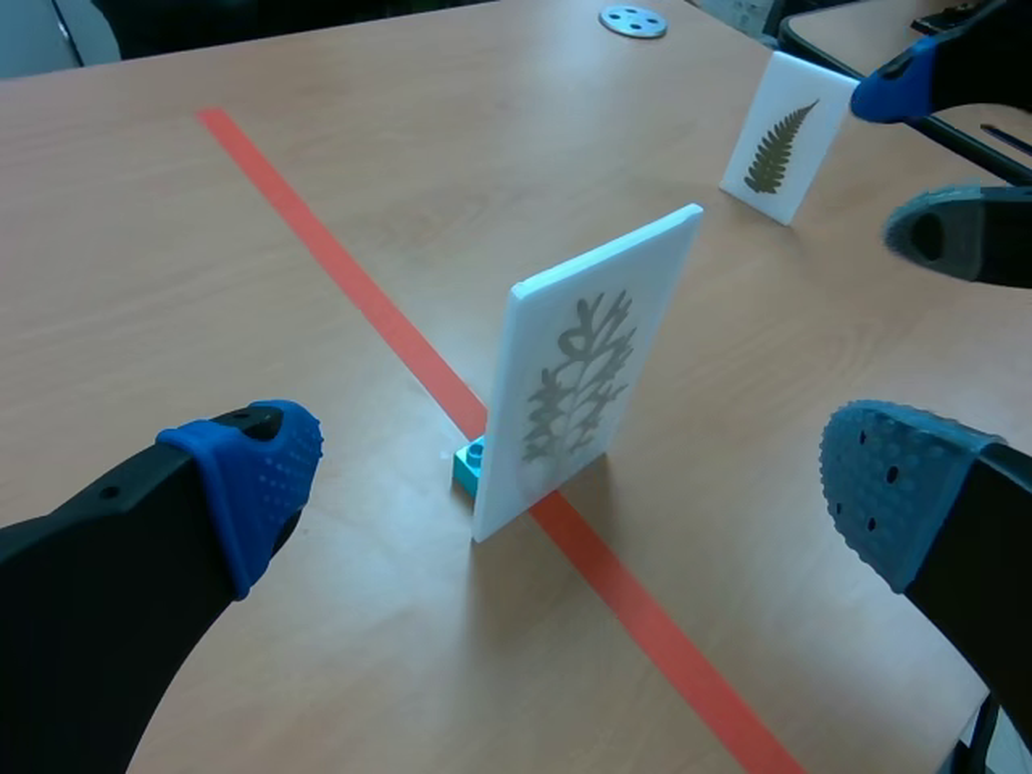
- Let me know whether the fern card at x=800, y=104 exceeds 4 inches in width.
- Nope
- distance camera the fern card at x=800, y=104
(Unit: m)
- The fern card at x=800, y=104 sits about 0.44 metres away.
